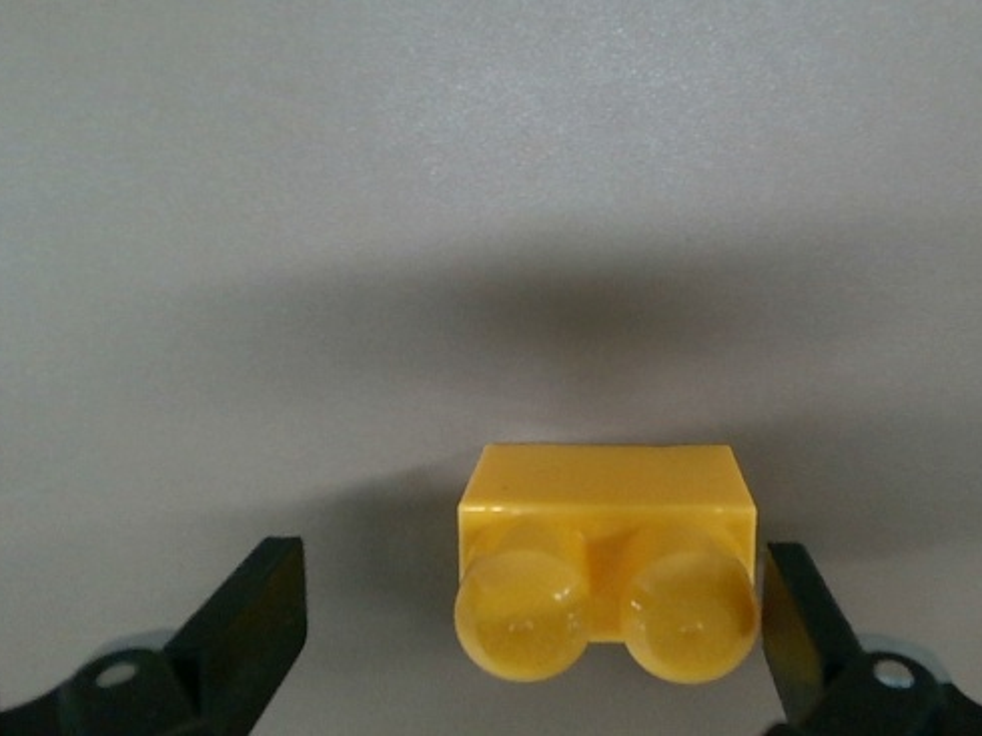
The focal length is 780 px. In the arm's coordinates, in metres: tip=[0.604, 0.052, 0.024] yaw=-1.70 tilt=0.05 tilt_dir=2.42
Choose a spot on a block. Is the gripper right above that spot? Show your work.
Block: pixel (592, 544)
Spot straight below the gripper: (538, 557)
Error right in the picture ≈ 0.011 m
Error up in the picture ≈ -0.002 m
Picture right, in the arm's axes = (cos(yaw), sin(yaw)) = (cos(-1.70), sin(-1.70)) = (-0.129, -0.992)
Picture up, in the arm's axes = (-sin(yaw), cos(yaw)) = (0.992, -0.129)
Move = error right × picture right + error up × picture up = 0.011 × (-0.129, -0.992) + (-0.002) × (0.992, -0.129) = (-0.003, -0.011) m
New position = tip + move = (0.604, 0.052) + (-0.003, -0.011) = (0.601, 0.041) m
Distance to move = √((-0.003)² + (-0.011)²) = 0.011 m
Lined up (within 0.02 m)? 0.011 < 0.02, so yes
